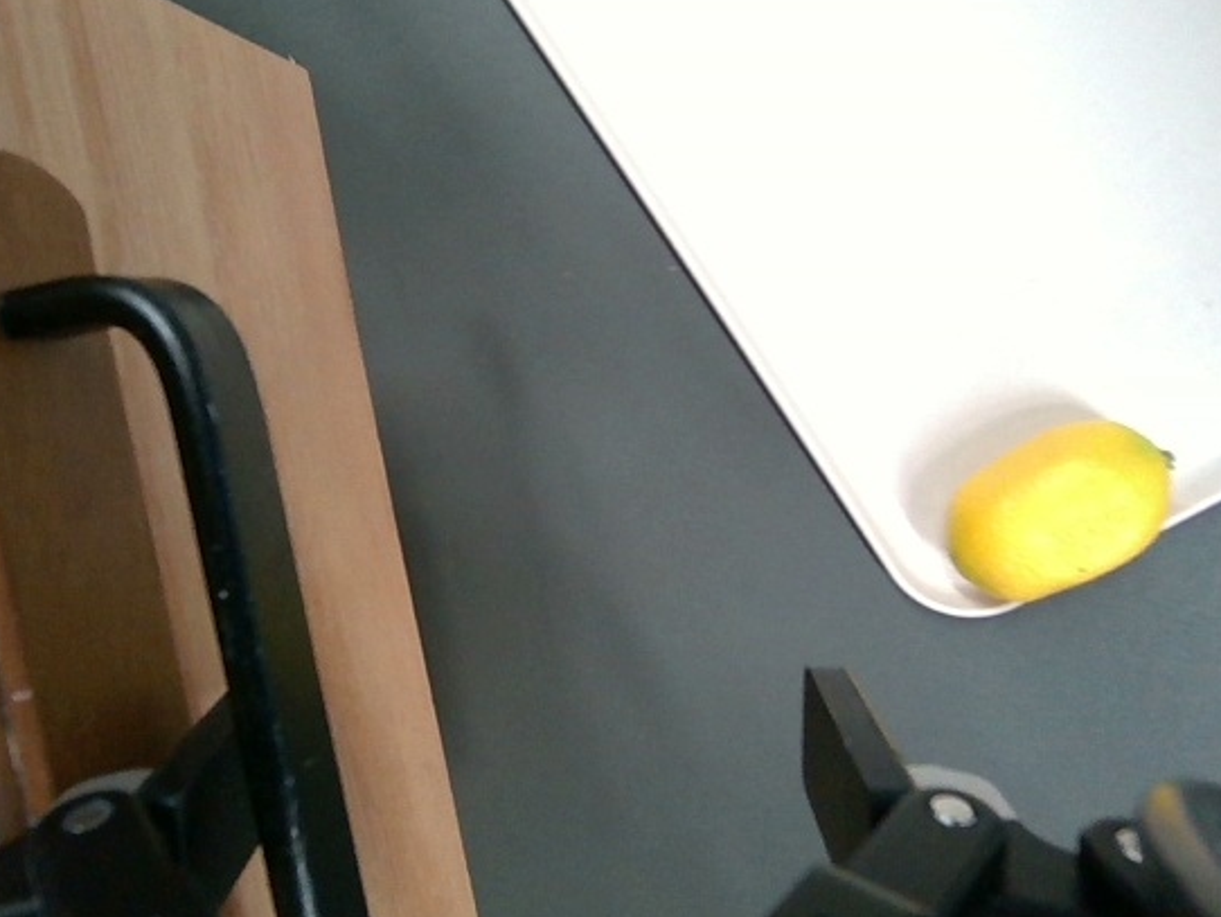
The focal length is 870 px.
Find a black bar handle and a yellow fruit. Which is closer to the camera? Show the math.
Black bar handle: pixel (190, 341), depth ≈ 11.6 cm
Yellow fruit: pixel (1066, 508), depth ≈ 30.0 cm
Depths: 11.6 < 30.0
Closer: black bar handle
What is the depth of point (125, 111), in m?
0.179
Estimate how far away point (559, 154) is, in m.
0.377
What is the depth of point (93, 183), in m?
0.166
